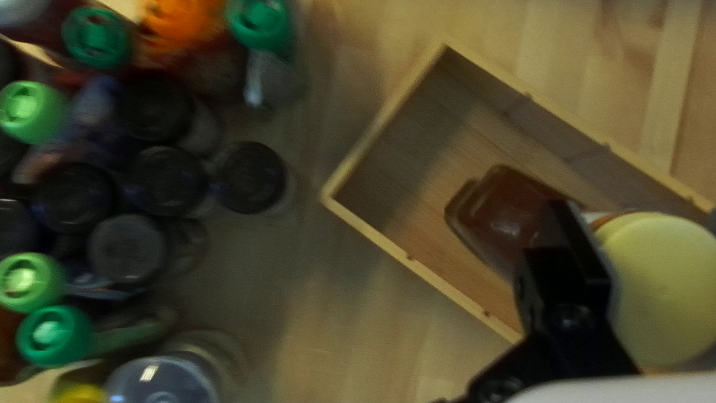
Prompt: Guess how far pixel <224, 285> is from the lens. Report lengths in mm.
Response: 485 millimetres.

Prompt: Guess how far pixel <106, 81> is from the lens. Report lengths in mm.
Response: 374 millimetres.

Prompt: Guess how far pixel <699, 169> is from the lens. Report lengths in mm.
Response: 490 millimetres.

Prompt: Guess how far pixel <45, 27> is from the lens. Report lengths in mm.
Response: 375 millimetres.

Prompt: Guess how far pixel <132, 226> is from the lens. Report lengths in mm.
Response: 375 millimetres.

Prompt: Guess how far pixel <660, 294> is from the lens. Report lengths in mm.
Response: 136 millimetres.

